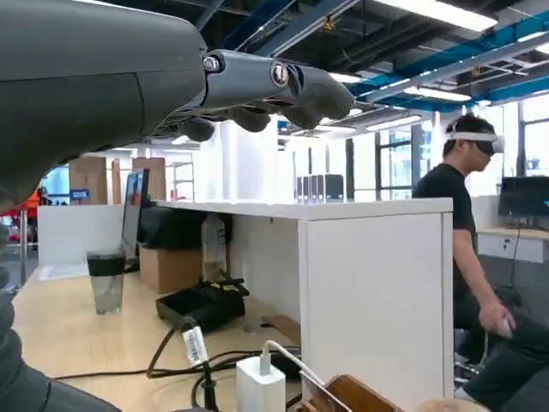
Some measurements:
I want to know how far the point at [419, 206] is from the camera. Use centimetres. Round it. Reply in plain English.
Approximately 42 cm.
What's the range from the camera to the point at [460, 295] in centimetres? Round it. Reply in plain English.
It's 153 cm away.
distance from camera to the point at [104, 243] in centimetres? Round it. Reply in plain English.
The point at [104, 243] sits about 143 cm away.
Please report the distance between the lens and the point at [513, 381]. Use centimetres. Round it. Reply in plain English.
It's 145 cm away.
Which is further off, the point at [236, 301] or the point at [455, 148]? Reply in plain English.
The point at [455, 148] is deeper.
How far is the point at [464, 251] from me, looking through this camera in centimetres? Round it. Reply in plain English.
Roughly 145 cm.
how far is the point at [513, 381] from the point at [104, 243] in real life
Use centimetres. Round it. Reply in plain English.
Roughly 170 cm.
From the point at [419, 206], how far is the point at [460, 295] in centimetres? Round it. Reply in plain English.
I get 131 cm.
